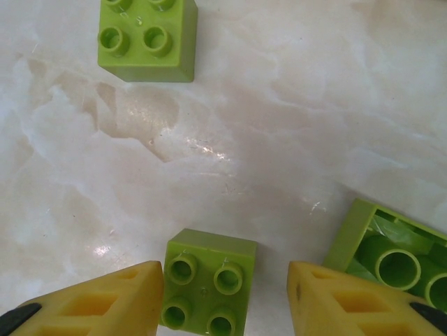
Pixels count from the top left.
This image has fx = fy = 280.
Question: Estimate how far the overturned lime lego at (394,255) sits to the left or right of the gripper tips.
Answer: Approximately 2 inches right.

